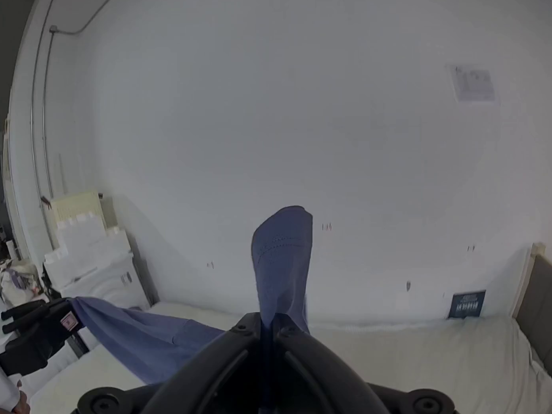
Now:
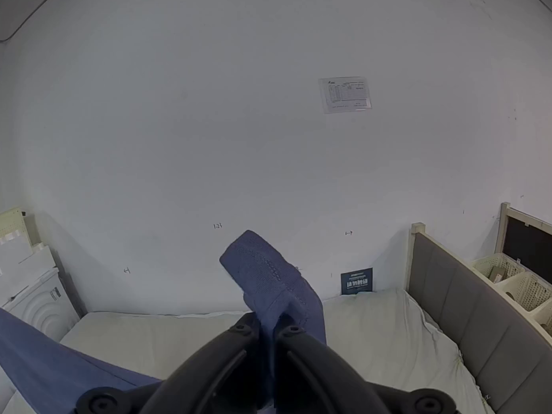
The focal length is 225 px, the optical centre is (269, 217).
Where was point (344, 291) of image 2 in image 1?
[452, 314]
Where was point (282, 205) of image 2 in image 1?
[404, 206]
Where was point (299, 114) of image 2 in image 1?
[425, 98]
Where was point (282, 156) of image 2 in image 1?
[408, 147]
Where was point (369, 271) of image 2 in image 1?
[482, 294]
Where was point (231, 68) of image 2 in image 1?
[342, 40]
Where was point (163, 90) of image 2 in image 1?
[261, 65]
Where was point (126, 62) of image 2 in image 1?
[214, 37]
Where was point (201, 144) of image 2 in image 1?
[310, 126]
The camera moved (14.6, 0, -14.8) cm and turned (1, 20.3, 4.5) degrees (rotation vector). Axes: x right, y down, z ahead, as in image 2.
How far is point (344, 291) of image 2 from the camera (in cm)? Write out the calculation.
Match in image 1: (452, 314)
Lens distortion: too large to triangulate
Depth ≈ 111.2 cm
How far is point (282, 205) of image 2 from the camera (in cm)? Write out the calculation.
Match in image 1: (404, 206)
Lens distortion: too large to triangulate
Depth ≈ 100.8 cm
